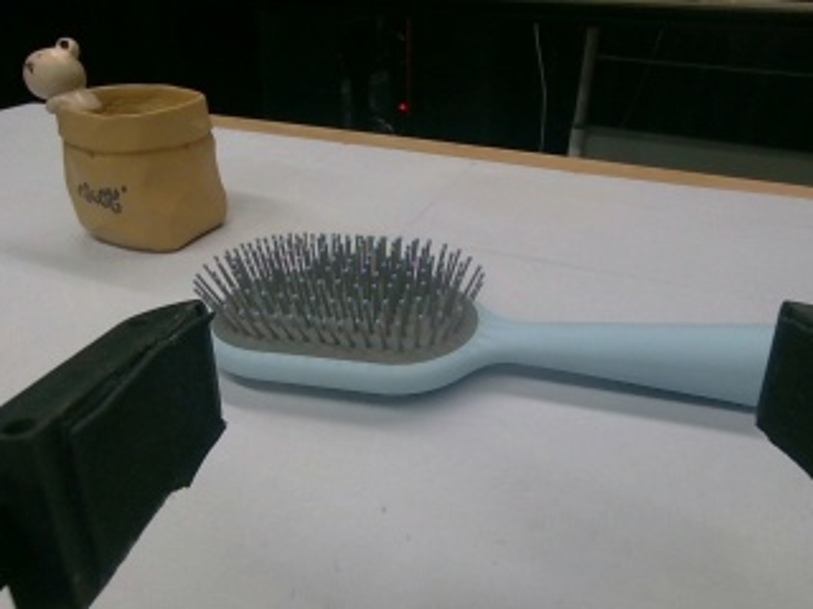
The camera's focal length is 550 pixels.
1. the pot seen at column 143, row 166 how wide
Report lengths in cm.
Best guess: 8.0cm.
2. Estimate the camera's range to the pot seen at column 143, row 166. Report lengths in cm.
Roughly 28.6cm.
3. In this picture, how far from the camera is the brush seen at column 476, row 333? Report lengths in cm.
Roughly 21.6cm.
